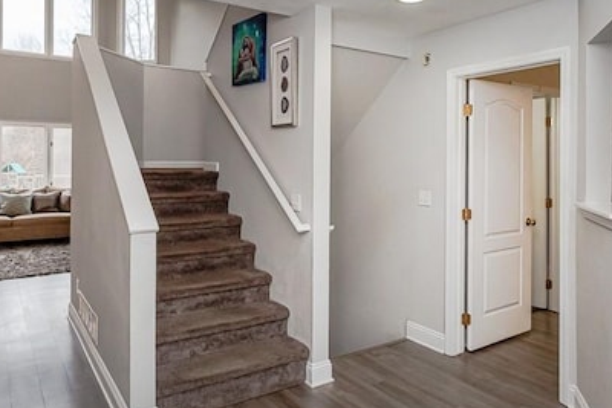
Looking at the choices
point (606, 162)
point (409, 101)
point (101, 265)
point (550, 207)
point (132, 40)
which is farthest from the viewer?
point (132, 40)

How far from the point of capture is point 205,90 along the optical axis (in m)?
4.86

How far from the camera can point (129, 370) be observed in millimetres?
2511

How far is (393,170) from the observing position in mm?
4016

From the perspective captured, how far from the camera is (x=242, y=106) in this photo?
4004 mm

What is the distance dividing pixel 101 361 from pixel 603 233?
287cm

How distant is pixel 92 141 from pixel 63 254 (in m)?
4.47

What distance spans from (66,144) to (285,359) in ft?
25.1

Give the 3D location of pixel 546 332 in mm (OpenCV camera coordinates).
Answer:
(1983, 1047, 4077)

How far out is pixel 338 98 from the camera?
3.93 meters

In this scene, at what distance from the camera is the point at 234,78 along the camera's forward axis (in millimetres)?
3989

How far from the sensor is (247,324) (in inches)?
126

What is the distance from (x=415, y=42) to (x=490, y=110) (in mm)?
785

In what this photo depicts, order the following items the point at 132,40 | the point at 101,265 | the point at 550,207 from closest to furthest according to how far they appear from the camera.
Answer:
the point at 101,265
the point at 550,207
the point at 132,40

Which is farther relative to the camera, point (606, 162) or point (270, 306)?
point (270, 306)

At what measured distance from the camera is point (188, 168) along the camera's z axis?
500cm

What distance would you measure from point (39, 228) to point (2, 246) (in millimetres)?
531

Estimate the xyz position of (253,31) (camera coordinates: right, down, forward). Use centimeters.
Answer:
(-40, -131, 367)

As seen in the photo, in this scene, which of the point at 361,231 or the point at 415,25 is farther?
the point at 361,231

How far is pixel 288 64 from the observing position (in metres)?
3.25

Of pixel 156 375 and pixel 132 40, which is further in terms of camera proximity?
pixel 132 40

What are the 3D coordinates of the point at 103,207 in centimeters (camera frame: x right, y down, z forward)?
(-121, 1, 301)

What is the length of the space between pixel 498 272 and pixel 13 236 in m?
6.99
